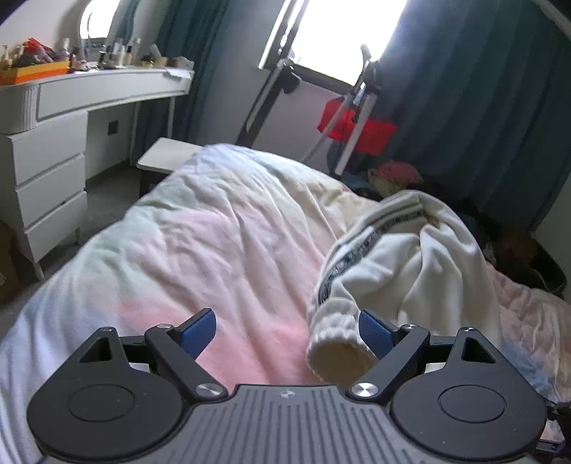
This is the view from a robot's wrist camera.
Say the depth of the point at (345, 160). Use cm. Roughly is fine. 110 cm
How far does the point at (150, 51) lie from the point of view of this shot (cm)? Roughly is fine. 116 cm
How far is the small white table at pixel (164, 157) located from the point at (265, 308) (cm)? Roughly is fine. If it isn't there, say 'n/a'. 102 cm
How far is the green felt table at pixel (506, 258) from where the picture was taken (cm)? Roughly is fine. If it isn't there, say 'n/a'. n/a
